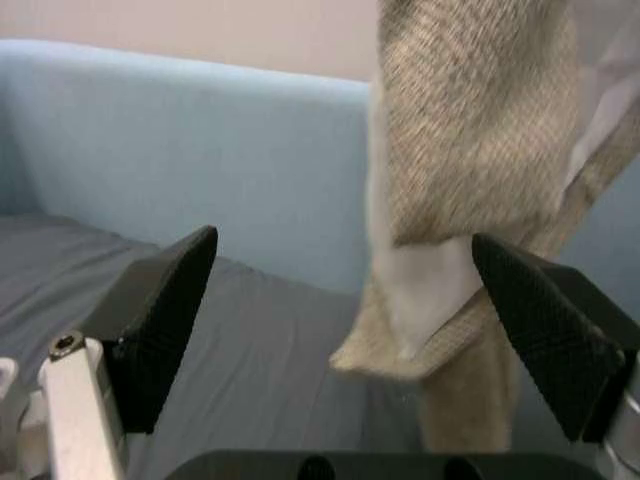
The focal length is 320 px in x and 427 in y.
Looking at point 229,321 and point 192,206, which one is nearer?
point 229,321

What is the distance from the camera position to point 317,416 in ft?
1.52

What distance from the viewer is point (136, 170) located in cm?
83.0

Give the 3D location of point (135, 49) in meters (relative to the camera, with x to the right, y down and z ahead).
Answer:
(-0.502, -0.398, 0.895)

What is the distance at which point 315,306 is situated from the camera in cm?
67.5

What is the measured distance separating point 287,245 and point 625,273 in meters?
0.71

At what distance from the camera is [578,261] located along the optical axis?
26.23 inches

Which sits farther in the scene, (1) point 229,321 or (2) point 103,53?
(2) point 103,53

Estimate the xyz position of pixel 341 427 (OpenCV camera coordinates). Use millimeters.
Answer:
(34, 194, 453)

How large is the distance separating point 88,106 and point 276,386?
75.4 cm

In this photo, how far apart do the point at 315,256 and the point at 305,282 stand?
0.179 feet

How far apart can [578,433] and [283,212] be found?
0.71 metres

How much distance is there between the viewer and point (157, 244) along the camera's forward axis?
2.764 ft

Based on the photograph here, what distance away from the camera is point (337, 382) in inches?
20.22

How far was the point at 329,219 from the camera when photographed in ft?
2.48

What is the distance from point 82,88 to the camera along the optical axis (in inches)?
32.58

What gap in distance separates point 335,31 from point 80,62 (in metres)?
0.65

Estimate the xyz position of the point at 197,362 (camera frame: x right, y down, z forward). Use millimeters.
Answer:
(-191, 145, 521)

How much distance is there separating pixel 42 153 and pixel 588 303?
1.15 m

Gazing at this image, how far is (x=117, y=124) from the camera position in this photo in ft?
2.70
